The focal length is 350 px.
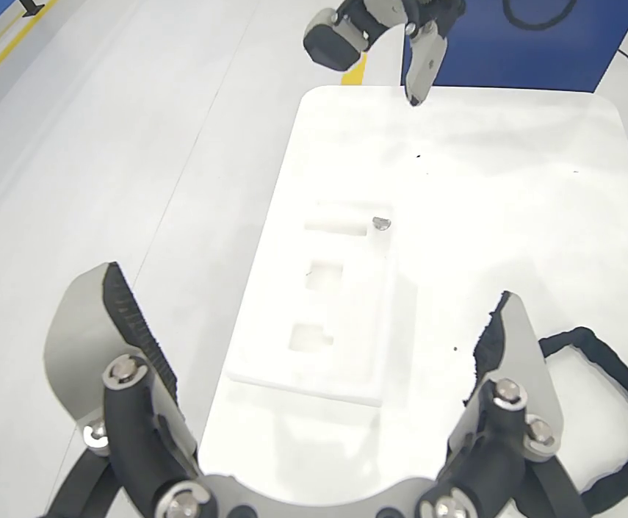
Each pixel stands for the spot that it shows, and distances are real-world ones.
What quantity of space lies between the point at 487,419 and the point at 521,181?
23.68 inches

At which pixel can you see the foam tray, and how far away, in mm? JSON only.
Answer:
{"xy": [266, 354], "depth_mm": 435}

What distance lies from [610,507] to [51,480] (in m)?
1.35

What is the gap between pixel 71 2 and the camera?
2.63 metres

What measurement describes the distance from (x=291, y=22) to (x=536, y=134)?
188.1cm

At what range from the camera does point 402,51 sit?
5.867 ft

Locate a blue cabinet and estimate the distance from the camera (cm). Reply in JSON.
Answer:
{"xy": [554, 34], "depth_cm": 64.8}

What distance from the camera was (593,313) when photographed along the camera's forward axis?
0.45m

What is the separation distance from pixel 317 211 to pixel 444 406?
1.049 ft

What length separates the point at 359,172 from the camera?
2.036 ft

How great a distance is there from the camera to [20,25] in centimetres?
259.4

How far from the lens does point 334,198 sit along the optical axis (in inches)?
21.61

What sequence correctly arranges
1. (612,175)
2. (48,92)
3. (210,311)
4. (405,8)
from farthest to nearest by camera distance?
(48,92) > (210,311) > (612,175) > (405,8)

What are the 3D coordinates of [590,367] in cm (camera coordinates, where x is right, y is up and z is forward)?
(34.4, -13.4, 41.3)

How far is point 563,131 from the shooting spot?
0.61 m

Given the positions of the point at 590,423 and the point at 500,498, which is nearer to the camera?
the point at 500,498

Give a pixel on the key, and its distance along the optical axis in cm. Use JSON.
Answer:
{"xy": [381, 222], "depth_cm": 51.6}

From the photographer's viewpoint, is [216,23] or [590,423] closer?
[590,423]

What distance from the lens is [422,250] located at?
52.7cm

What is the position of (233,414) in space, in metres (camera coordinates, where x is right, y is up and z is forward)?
(-0.103, -0.196, 0.436)
